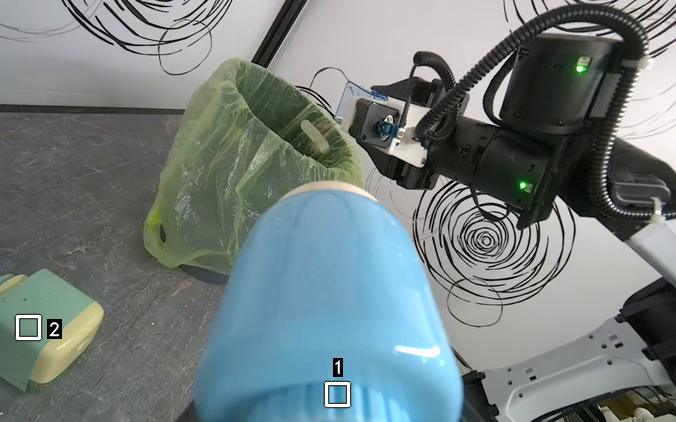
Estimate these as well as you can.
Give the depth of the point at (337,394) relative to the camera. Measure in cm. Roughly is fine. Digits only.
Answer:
6
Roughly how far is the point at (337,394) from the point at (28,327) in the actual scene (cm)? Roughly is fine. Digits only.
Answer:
30
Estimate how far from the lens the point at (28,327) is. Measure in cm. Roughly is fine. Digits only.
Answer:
23
